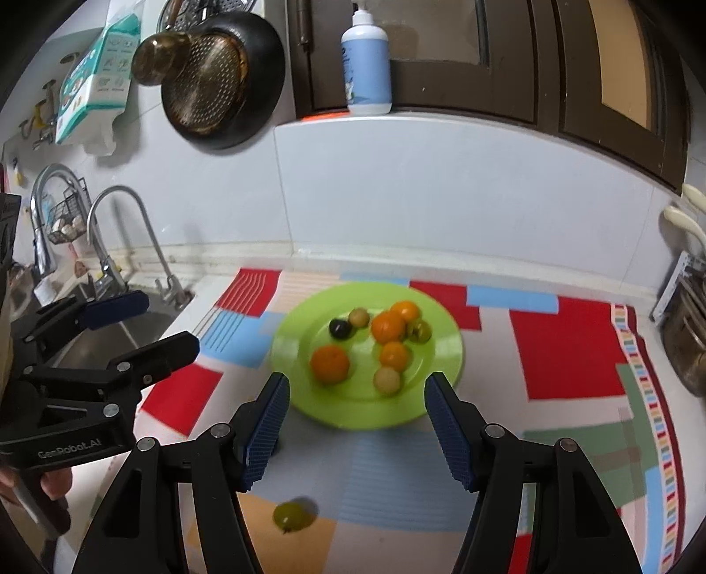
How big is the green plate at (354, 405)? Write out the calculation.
Physical size ≈ 21.4 cm
Opposite edges: (270, 355), (463, 355)
Apparent size = 463 − 270 = 193 px
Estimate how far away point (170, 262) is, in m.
0.491
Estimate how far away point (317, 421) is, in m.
0.249
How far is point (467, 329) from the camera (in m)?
0.332
